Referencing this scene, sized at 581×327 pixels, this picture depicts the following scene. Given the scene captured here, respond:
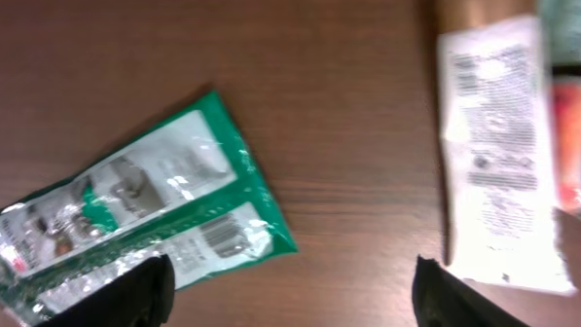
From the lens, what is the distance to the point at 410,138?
9.27 inches

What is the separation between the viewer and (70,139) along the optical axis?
25.8cm

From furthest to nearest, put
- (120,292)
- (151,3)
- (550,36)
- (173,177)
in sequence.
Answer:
(173,177), (151,3), (550,36), (120,292)

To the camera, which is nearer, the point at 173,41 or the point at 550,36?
the point at 550,36

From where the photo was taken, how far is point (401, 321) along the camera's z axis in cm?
27.9

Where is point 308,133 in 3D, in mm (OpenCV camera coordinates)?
(14, -23, 241)

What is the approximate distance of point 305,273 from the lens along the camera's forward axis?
0.897ft

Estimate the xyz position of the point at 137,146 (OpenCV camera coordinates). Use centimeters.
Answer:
(-12.4, -1.4, 25.4)

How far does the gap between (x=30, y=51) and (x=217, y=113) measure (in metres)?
0.156

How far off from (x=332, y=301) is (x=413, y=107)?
177 millimetres

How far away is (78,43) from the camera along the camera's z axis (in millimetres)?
236

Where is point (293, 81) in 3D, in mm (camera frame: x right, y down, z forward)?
(2, -60, 231)

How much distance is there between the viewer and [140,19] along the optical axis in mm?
228

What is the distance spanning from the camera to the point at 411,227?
0.254 m

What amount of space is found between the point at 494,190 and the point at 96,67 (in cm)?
30.1

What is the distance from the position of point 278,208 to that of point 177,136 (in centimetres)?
9.9

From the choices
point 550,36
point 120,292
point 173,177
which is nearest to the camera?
point 120,292

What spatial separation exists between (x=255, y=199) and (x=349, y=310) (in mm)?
132

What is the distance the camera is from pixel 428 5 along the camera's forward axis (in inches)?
8.32

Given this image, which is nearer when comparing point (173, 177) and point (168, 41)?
point (168, 41)

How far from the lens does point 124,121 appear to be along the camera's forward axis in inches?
9.84

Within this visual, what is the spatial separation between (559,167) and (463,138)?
53mm

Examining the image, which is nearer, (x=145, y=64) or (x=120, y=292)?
(x=120, y=292)
